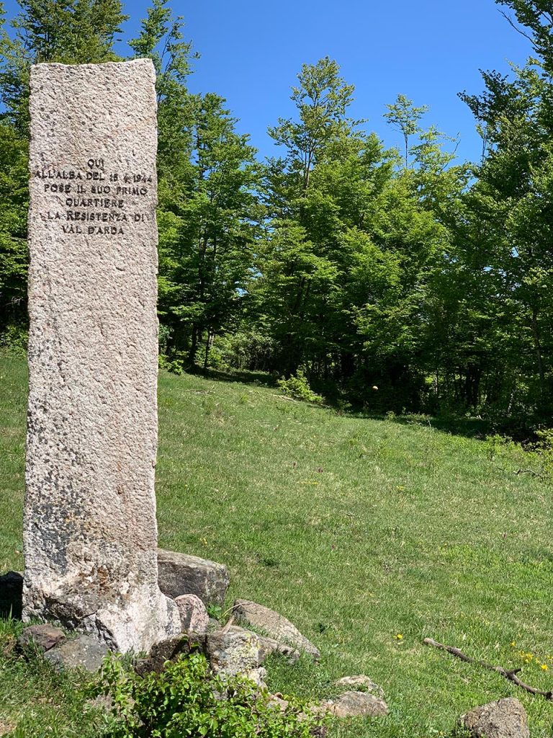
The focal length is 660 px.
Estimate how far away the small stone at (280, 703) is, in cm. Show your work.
Edges: (268, 696), (287, 707)
Real span: about 16.2 cm
Apparent span = sqrt((287 - 268)^2 + (707 - 696)^2) = 22 px
Distance = focal length * real span / apparent span = 660 * 16.2 / 22 = 486.0 cm
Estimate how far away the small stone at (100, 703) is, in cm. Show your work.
Edges: (85, 704), (111, 704)
Real span: about 19.3 cm
Apparent span = 111 - 85 = 26 px
Distance = focal length * real span / apparent span = 660 * 19.3 / 26 = 489.9 cm
